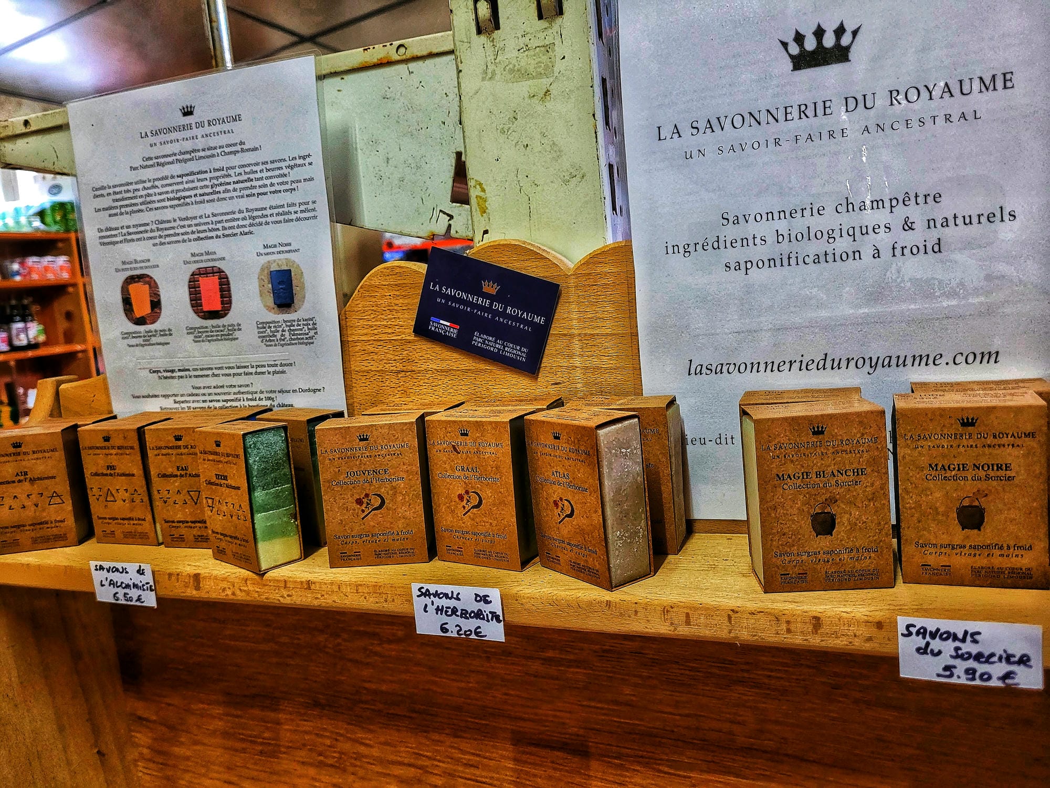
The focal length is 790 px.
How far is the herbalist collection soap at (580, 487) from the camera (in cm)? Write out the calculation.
Edges: (588, 408), (606, 588)
Real span: about 9.1 cm
Apparent span = sqrt((606 - 588)^2 + (588 - 408)^2) = 181 px
Distance from the camera = focal length * real span / apparent span = 790 * 9.1 / 181 = 39.7 cm
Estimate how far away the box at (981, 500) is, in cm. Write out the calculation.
Edges: (971, 391), (972, 586)
Real span: about 8.6 cm
Apparent span = sqrt((972 - 971)^2 + (586 - 391)^2) = 195 px
Distance from the camera = focal length * real span / apparent span = 790 * 8.6 / 195 = 34.8 cm
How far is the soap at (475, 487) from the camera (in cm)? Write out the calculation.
Edges: (481, 407), (481, 565)
Real span: about 8.7 cm
Apparent span = 565 - 407 = 158 px
Distance from the camera = focal length * real span / apparent span = 790 * 8.7 / 158 = 43.5 cm
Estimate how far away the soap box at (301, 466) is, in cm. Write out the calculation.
Edges: (323, 409), (305, 544)
Real span: about 8.8 cm
Apparent span = sqrt((323 - 305)^2 + (544 - 409)^2) = 136 px
Distance from the camera = focal length * real span / apparent span = 790 * 8.8 / 136 = 51.1 cm
